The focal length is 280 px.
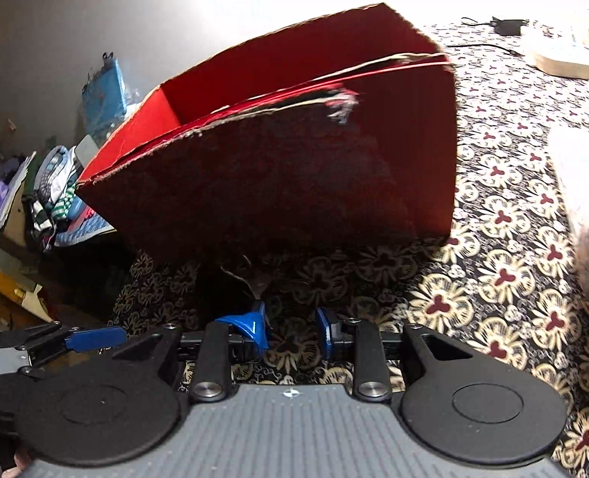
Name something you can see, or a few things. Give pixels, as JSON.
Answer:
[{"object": "white power strip", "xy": [558, 56]}]

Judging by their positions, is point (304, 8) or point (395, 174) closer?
point (395, 174)

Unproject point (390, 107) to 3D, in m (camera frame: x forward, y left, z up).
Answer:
(0.109, -0.042, 0.057)

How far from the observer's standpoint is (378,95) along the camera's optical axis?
10.5 centimetres

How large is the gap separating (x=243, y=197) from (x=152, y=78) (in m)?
0.740

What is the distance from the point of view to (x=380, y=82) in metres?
0.100

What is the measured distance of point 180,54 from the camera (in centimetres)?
58.1

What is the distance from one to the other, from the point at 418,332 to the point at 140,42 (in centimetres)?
86.3

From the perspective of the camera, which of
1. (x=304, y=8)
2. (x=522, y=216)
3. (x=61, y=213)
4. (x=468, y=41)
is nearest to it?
(x=522, y=216)

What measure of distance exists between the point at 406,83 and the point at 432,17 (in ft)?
1.843

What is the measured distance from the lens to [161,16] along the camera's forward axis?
1.595ft

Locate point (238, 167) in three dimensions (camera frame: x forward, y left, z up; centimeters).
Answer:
(15.0, 3.1, 3.9)

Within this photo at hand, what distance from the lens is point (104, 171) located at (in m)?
0.172

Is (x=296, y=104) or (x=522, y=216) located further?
(x=522, y=216)

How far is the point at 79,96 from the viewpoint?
68.9cm

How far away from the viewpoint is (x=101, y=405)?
1.63 inches

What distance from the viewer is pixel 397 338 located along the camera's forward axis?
0.088 meters

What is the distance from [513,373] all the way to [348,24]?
0.293 metres
